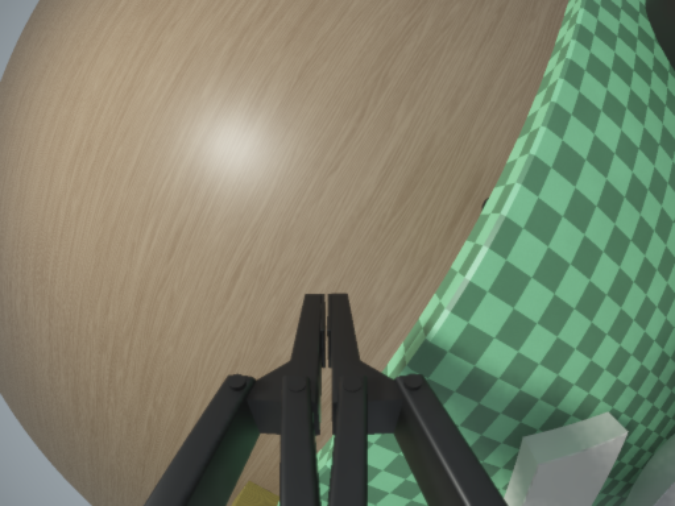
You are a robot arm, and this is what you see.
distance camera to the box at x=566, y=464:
3.6in
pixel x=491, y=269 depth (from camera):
4.4in
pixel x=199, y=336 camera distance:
47.3in
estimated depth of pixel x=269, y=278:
44.1in
